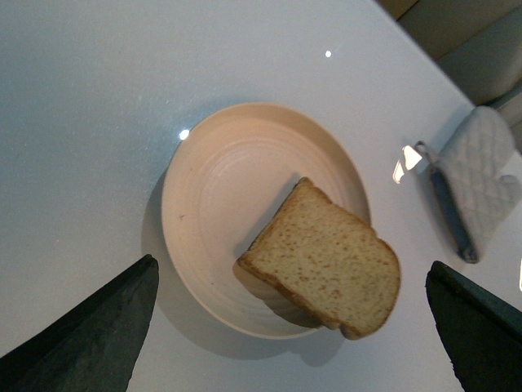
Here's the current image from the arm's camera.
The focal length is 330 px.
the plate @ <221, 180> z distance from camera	31.9 cm.
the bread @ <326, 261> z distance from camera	30.4 cm.
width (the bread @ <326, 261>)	13.7 cm.
